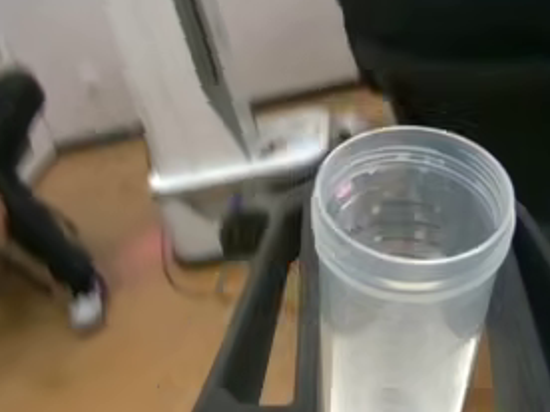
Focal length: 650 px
measured depth of the point at (164,211) ... 2.00 metres
measured depth of the point at (268,104) ... 3.17 metres
measured depth of the point at (66,36) ... 3.16 metres
measured depth of the point at (178,285) ... 2.00 metres
measured depth of the point at (82,377) ... 1.73 metres
